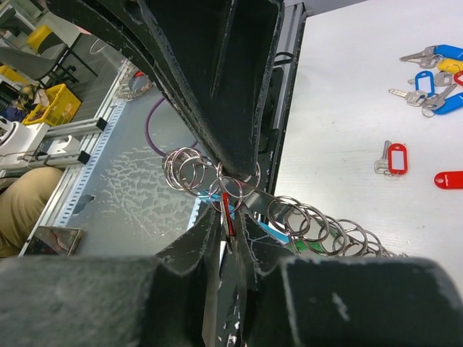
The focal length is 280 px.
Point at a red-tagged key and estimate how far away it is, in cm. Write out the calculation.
Location: (398, 160)
Edge pixels: (388, 159), (406, 159)
Size in the image = 406 - 388 = 18 px
True size ≈ 2.3 cm
Distance from the camera = focal length * true size / size in the image = 280 * 2.3 / 18 = 35.8 cm
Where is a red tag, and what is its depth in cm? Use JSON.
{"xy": [459, 74], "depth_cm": 39.1}
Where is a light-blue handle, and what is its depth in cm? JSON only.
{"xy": [447, 50], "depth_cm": 41.5}
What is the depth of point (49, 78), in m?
3.004
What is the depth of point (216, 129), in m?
0.121
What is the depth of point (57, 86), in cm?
271.2
